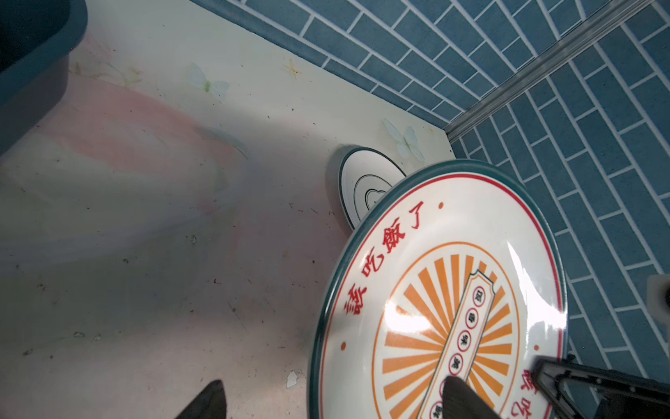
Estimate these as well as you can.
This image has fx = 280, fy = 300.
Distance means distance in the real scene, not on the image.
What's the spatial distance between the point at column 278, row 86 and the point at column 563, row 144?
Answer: About 602mm
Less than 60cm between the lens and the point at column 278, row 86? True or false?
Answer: True
